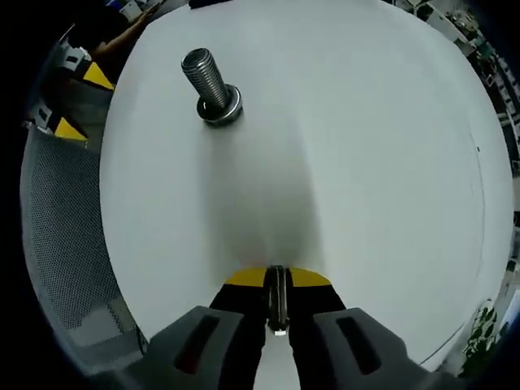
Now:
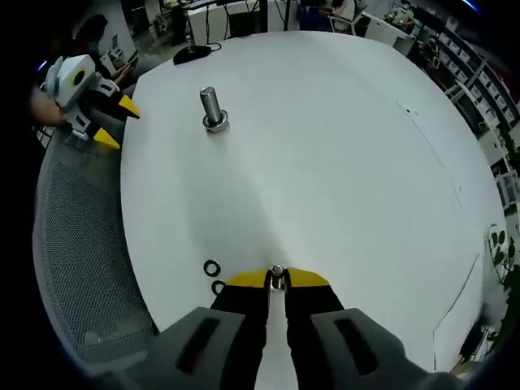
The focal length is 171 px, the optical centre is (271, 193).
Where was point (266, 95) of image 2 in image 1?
[313, 68]
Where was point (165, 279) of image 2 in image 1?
[151, 305]
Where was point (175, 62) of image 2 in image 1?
[192, 6]
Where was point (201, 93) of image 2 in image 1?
[184, 63]
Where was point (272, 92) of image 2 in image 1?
[324, 64]
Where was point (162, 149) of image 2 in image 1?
[144, 137]
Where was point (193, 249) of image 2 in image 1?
[179, 291]
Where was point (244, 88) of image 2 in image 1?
[279, 48]
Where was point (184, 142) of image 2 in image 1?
[173, 132]
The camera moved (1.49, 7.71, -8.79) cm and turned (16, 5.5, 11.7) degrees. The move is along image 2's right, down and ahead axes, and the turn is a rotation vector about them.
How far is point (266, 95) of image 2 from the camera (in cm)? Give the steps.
Match in image 1: (313, 68)
Lens distortion: too large to triangulate
Depth ~ 25.9 cm
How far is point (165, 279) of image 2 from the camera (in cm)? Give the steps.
Match in image 1: (151, 305)
Lens distortion: too large to triangulate
Depth ~ 15.8 cm
